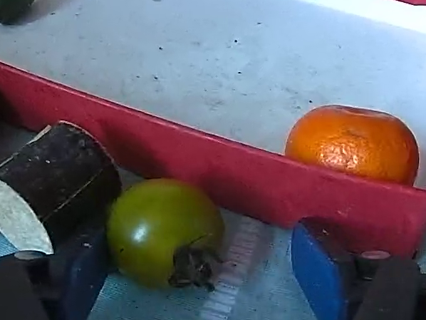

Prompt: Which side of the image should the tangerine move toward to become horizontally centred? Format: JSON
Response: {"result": "left"}

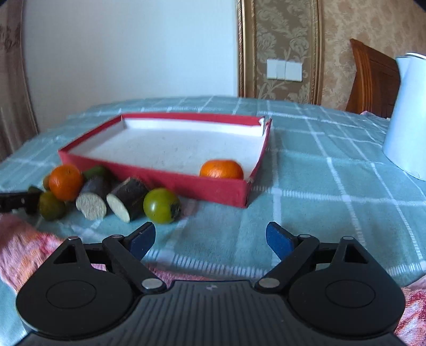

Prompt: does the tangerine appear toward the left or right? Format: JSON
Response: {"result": "left"}

